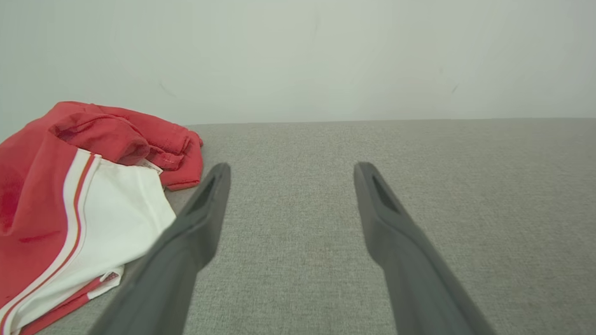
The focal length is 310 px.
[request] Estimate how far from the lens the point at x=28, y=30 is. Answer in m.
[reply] 0.597 m
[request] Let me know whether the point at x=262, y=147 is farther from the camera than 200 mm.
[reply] Yes
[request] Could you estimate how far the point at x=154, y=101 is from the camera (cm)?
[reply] 66.1 cm
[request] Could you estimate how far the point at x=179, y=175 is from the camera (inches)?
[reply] 13.1 in
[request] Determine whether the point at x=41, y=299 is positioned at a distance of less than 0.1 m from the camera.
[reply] No
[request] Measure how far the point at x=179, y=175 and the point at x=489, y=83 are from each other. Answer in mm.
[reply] 603 mm
